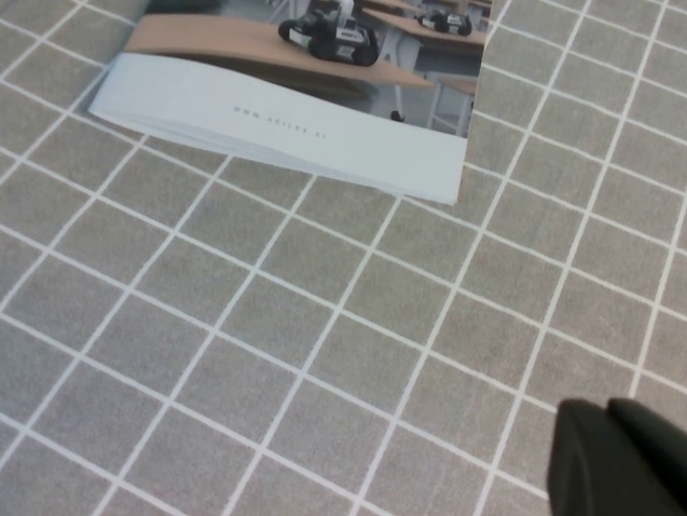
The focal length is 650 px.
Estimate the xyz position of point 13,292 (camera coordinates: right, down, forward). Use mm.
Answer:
(-162, 17, 323)

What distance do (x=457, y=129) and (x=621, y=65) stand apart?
0.127 metres

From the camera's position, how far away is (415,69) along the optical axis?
1.332 feet

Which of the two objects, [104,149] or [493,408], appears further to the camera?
[104,149]

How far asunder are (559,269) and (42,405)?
26.4 centimetres

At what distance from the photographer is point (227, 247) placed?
343 mm

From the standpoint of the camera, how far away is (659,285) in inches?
13.82

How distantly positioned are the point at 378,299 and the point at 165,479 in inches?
5.16

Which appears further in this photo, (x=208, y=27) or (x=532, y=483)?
(x=208, y=27)

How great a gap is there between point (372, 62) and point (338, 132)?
0.059 m

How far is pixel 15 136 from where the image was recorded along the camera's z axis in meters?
0.367

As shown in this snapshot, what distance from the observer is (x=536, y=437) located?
307 millimetres

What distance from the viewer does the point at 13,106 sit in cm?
37.8

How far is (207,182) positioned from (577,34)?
0.264 m

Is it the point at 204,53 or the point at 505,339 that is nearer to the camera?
the point at 505,339

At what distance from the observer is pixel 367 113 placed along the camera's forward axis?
0.384 m

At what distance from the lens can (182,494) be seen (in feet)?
0.930

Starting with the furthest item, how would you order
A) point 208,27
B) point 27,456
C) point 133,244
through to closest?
point 208,27 > point 133,244 > point 27,456

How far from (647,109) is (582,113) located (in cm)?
4.2

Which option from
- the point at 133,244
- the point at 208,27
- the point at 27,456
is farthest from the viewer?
the point at 208,27

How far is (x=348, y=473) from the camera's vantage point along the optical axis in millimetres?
293

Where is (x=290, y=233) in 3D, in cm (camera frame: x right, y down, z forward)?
(-2.8, -1.3, 34.9)

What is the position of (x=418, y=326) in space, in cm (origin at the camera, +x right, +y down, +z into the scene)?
(3.8, 3.5, 32.9)
